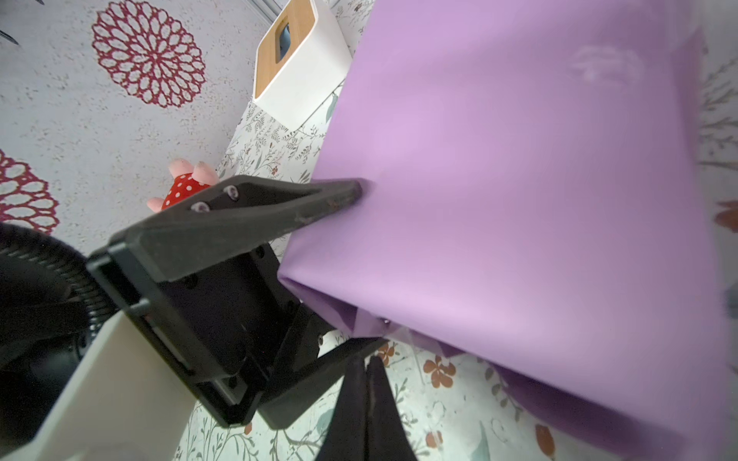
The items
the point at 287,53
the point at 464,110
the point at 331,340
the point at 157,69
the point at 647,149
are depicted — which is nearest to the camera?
the point at 647,149

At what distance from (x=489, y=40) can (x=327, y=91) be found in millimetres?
267

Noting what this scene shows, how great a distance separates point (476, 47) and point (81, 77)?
0.663 meters

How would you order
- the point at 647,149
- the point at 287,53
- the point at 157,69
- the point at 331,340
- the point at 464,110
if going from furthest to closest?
the point at 157,69 → the point at 287,53 → the point at 331,340 → the point at 464,110 → the point at 647,149

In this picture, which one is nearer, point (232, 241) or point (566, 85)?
point (566, 85)

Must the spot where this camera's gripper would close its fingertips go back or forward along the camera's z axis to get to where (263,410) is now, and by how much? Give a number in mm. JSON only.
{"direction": "forward", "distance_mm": 26}

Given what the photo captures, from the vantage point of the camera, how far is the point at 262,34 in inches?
24.72

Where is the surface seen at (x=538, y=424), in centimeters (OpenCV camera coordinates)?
(7.2, 7.7, 10.8)

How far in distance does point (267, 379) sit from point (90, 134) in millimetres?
603

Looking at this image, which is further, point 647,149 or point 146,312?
point 146,312

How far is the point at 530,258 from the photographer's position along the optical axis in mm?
60

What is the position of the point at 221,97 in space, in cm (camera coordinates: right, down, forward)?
(-33.1, -27.6, 59.3)

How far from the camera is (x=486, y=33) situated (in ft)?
0.319

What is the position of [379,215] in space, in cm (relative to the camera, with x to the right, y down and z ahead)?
(0.5, -0.4, 9.9)

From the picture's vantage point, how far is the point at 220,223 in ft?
0.311

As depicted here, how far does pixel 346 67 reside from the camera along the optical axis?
1.030ft

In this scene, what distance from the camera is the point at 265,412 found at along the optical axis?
0.122m

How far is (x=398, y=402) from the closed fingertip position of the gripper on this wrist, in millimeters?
70

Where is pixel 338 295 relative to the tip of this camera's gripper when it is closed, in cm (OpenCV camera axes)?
(-1.1, -2.6, 0.4)

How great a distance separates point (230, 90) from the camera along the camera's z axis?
0.603m

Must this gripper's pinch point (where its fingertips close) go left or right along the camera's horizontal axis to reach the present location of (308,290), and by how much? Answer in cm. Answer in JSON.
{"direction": "left", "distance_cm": 2.7}

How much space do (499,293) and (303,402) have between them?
4.40 inches

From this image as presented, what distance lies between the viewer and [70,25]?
0.428 m

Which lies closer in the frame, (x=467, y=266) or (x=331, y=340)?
(x=467, y=266)

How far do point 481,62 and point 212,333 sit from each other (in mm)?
149

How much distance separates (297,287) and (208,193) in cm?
5.6

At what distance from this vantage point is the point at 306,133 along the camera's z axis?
1.111 ft
